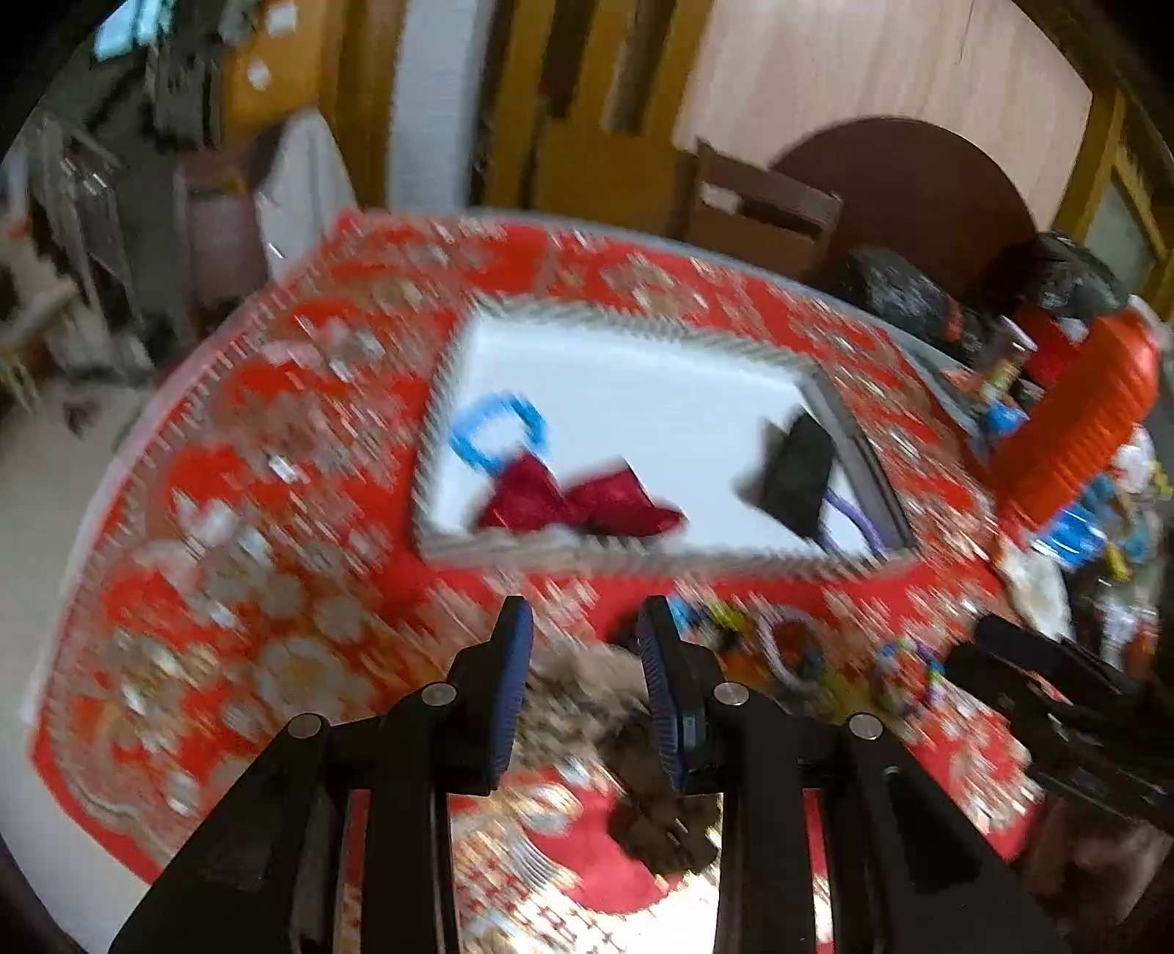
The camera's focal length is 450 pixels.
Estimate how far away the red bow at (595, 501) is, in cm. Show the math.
Real span ≈ 10.3 cm
Opposite edges: (494, 490), (680, 511)
Apparent span = √((680 − 494)² + (511 − 490)²) = 187 px
Distance = focal length × real span / apparent span = 450 × 10.3 / 187 = 24.8 cm
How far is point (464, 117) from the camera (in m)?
0.802
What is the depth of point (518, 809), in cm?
16.0
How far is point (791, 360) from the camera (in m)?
0.392
